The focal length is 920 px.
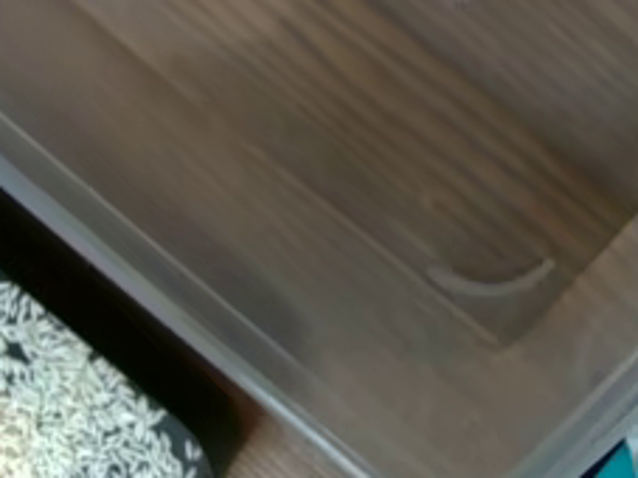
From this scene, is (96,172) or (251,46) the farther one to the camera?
(96,172)

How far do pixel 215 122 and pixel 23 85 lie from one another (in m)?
0.065

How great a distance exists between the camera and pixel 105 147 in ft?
0.998

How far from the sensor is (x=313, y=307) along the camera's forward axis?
0.963 feet

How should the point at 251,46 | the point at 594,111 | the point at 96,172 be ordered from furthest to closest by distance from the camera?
the point at 96,172
the point at 251,46
the point at 594,111

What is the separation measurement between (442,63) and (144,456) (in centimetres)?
16.2

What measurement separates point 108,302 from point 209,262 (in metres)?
0.038

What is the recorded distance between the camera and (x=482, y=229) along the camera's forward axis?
27.4cm

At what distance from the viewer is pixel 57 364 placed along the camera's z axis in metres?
0.316

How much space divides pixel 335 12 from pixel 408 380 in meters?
0.116

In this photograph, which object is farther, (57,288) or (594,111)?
(57,288)

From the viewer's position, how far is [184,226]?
0.301 metres

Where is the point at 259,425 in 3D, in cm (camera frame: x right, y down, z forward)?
(-1.8, 6.1, 30.5)

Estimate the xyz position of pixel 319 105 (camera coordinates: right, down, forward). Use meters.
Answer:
(0.001, -0.041, 0.282)

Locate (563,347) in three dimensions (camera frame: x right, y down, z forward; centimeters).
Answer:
(7.5, 3.3, 27.3)

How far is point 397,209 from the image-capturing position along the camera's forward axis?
0.281 metres

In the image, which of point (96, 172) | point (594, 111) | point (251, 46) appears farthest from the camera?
point (96, 172)

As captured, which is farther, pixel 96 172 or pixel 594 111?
pixel 96 172

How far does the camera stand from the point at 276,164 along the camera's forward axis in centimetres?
28.9

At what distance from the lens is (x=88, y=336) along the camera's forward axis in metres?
0.305

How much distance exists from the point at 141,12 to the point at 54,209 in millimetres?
113

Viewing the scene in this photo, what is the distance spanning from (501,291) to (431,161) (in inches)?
1.77

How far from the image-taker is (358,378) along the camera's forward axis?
0.293 meters
